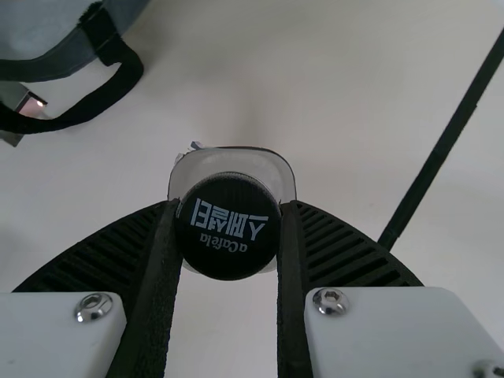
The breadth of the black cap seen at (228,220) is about 3.6 cm.
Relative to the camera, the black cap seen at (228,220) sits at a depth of 10.7 cm.
